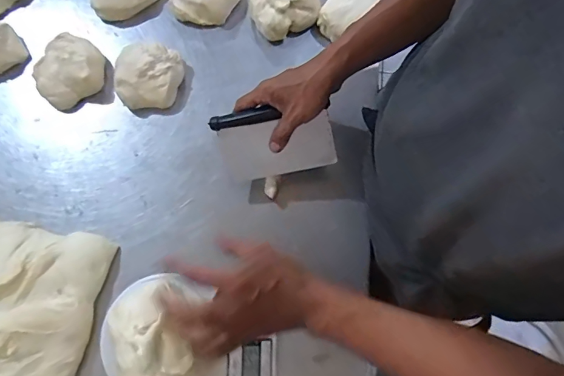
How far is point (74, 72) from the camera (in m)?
0.614
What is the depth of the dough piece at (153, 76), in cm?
63.3
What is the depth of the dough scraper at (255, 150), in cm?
56.4
